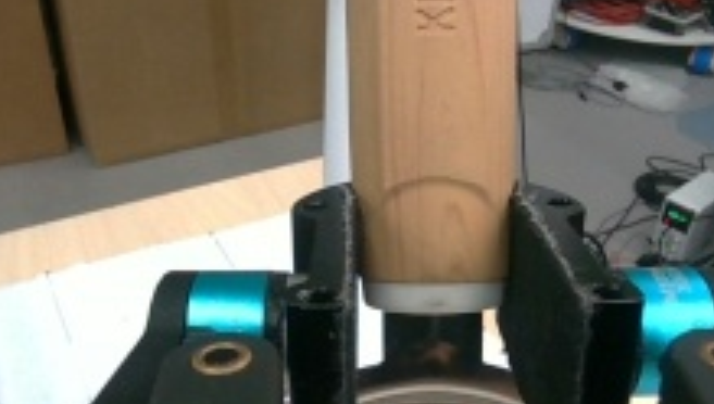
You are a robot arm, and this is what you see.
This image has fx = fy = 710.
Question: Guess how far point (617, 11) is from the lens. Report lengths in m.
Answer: 2.75

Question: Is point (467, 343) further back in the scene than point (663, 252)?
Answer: No.

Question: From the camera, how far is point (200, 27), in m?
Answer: 1.84

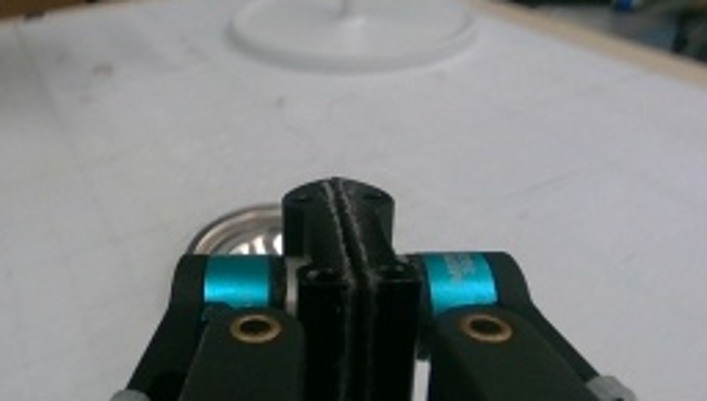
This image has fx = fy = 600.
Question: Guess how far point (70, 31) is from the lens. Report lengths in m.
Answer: 0.53

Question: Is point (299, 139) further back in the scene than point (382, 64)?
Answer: No.

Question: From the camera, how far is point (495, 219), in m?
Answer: 0.29

